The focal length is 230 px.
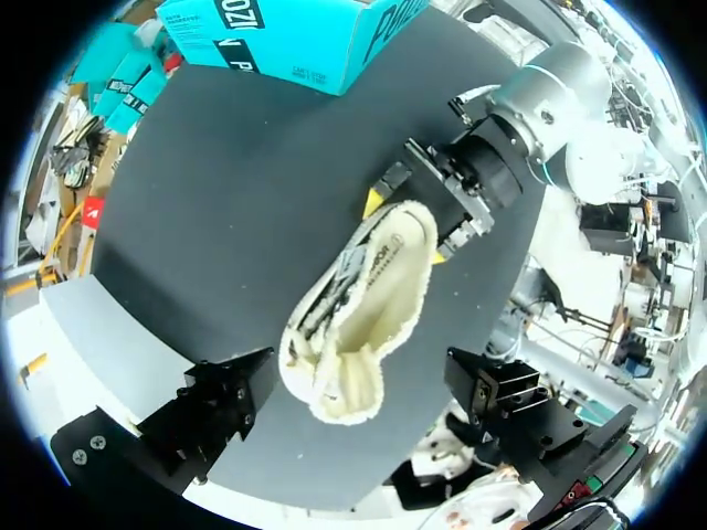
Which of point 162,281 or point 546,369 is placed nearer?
point 162,281

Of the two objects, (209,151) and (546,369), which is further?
(546,369)

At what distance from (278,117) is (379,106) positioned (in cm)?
13.3

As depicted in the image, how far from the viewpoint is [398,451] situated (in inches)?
13.88

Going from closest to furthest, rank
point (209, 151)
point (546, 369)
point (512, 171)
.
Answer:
point (512, 171) → point (209, 151) → point (546, 369)

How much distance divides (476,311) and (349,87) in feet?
1.25

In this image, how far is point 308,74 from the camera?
20.1 cm

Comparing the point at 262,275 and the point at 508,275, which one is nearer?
the point at 262,275

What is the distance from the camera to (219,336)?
0.831 ft

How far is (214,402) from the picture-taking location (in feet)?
0.17

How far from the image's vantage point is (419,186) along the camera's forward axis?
23.7cm

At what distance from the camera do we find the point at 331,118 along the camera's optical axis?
247mm

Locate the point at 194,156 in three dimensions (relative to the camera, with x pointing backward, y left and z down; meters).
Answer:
(-0.214, 0.210, -0.146)

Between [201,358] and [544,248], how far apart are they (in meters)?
1.91

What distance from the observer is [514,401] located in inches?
2.37

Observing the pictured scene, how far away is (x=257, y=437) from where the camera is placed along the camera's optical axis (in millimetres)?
283

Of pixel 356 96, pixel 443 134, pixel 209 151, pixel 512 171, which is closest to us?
pixel 512 171

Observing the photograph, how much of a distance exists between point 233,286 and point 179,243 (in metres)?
0.10

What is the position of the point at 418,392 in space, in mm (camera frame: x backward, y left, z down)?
(-334, -92, 195)

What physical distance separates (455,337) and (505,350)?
2.605 ft

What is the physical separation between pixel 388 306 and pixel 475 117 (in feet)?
1.10

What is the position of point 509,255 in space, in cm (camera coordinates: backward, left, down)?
(-33.7, -25.1, -2.7)

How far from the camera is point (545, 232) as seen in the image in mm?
1302
